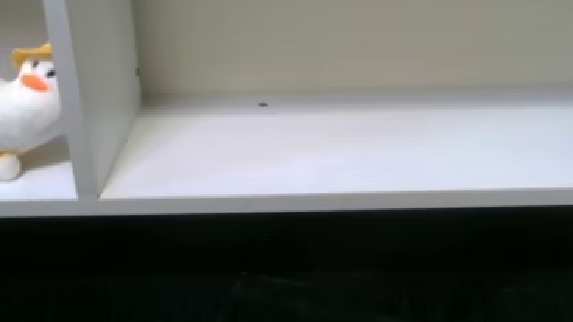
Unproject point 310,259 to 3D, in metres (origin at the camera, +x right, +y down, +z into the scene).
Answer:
(0.018, 0.078, 0.408)

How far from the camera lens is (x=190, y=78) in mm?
486

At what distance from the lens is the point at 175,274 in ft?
1.28

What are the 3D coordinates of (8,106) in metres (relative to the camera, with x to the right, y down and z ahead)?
(-0.182, -0.036, 0.316)

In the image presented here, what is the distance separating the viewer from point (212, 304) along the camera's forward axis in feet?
1.18

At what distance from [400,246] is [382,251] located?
0.02 meters

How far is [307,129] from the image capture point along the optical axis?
414 mm

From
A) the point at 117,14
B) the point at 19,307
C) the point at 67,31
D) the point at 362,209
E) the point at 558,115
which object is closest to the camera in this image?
the point at 67,31

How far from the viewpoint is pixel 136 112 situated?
438 millimetres

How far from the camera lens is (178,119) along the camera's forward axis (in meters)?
0.43

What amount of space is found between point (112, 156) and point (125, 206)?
0.05 m

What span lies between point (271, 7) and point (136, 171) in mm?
212

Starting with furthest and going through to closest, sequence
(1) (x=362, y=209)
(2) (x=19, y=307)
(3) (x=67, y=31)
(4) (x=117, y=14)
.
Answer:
(4) (x=117, y=14), (2) (x=19, y=307), (1) (x=362, y=209), (3) (x=67, y=31)

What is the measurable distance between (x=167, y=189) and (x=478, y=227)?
0.890ft

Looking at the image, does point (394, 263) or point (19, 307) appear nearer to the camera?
point (19, 307)

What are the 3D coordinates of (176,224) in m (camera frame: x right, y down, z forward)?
(-0.099, 0.057, 0.449)

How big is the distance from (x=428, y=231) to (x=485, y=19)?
0.20m

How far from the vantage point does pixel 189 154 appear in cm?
36.9

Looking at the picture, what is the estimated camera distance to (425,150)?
0.38 m

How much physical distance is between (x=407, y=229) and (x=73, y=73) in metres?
0.30

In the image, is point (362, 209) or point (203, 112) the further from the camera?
point (203, 112)

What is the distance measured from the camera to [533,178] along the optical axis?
0.34 meters

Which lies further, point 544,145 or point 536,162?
point 544,145
